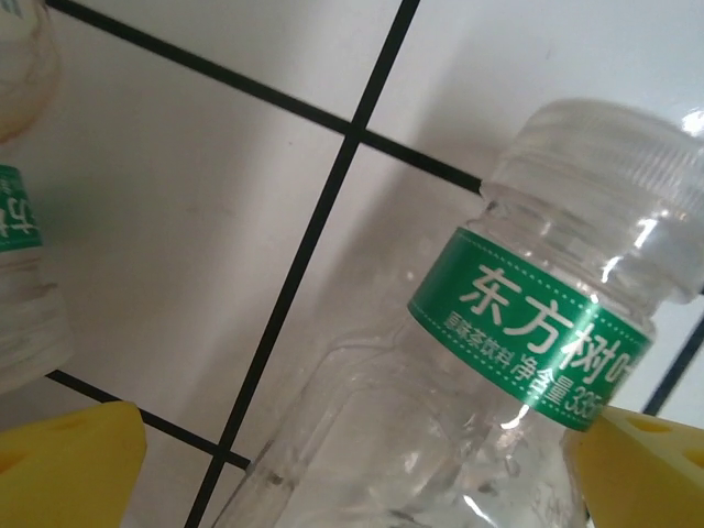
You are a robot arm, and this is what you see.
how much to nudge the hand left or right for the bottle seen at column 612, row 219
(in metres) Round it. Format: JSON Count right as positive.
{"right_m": 0.04}
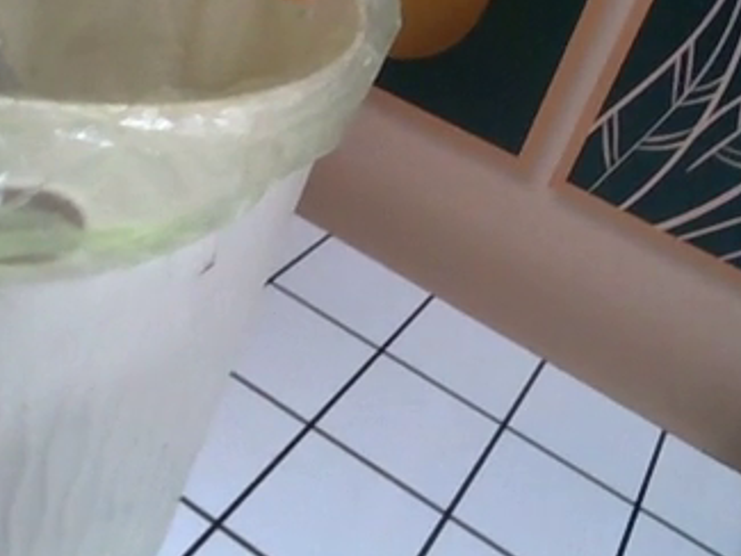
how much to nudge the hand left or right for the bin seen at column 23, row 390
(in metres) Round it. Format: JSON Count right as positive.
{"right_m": -0.10}
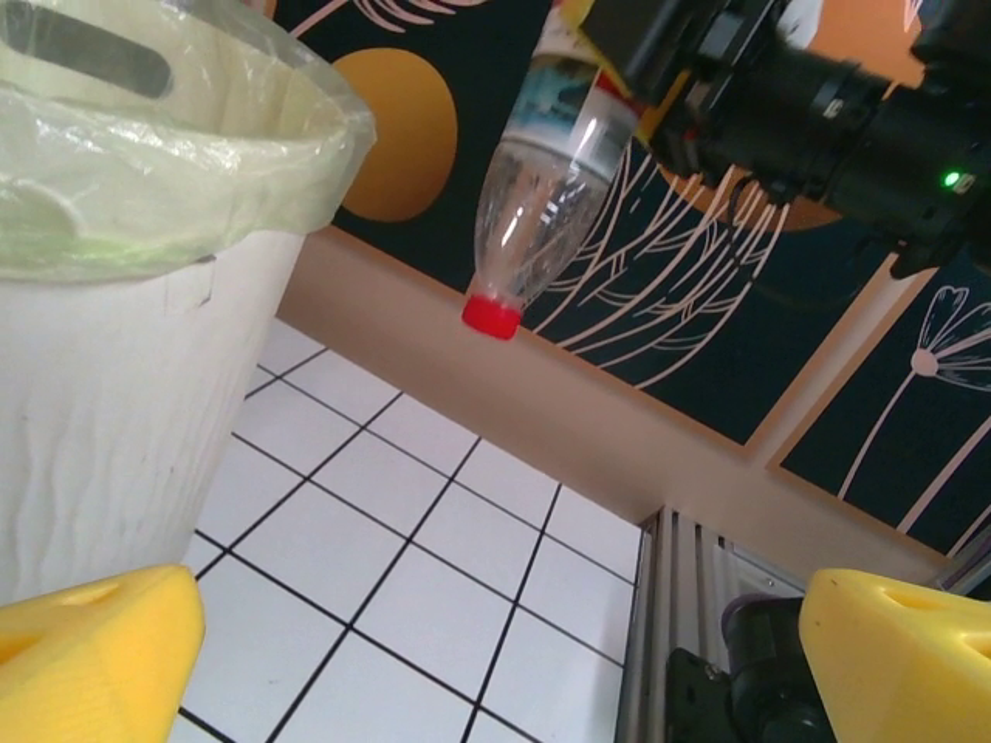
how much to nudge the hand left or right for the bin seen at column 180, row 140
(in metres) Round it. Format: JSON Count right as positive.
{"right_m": -0.10}
